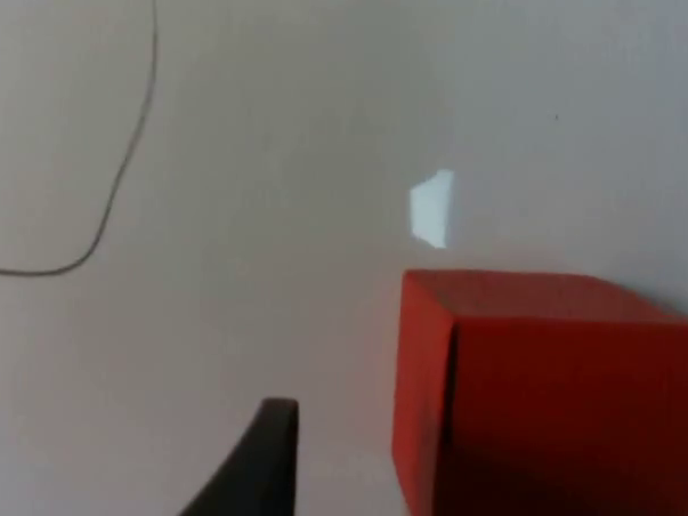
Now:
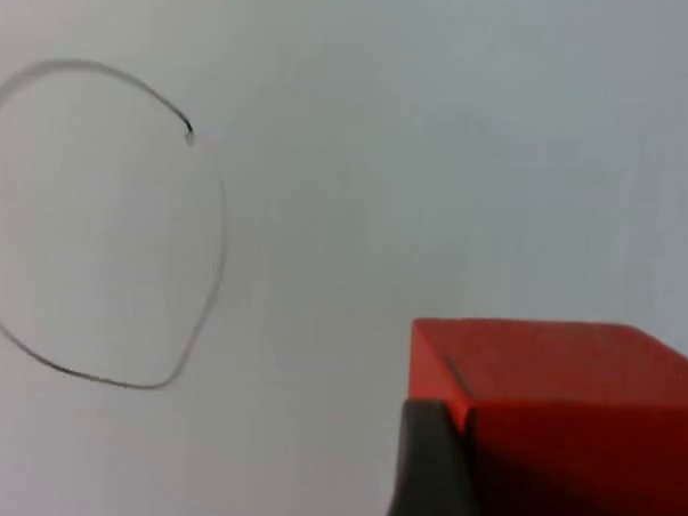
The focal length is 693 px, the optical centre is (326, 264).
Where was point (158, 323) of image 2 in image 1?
[76, 193]
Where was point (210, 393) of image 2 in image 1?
[168, 287]
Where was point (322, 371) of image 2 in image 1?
[327, 244]
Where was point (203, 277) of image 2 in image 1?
[135, 118]
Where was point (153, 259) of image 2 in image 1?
[53, 95]
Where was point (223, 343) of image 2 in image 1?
[177, 214]
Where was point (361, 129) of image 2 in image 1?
out of view
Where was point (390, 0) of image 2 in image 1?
out of view
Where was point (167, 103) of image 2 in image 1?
out of view
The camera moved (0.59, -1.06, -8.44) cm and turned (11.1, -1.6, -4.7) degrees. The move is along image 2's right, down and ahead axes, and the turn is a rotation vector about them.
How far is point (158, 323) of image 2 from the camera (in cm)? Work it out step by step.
Match in image 1: (76, 193)
Lens distortion: small
With the camera's turn undone = (76, 193) rotated by (-11.1, 1.6, 4.7) degrees = (100, 308)
Disparity in x = 100 - 158 = -58 px
Pixels from centre = 100 - 326 = -226 px
Depth = (focal length × move right - pixels from centre × move ahead) / disparity = (693 × 0.59 - (-226) × (-8.44)) / (-58) = (408.87 - 1907.44) / (-58) = -1498.57 / (-58) = 25.8 cm
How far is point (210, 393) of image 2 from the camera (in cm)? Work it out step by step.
Match in image 1: (168, 287)
Lens distortion: small
With the camera's turn undone = (168, 287) rotated by (-11.1, 1.6, 4.7) degrees = (178, 411)
Disparity in x = 178 - 210 = -32 px
Pixels from centre = 178 - 326 = -148 px
Depth = (focal length × move right - pixels from centre × move ahead) / disparity = (693 × 0.59 - (-148) × (-8.44)) / (-32) = (408.87 - 1249.12) / (-32) = -840.25 / (-32) = 26.3 cm
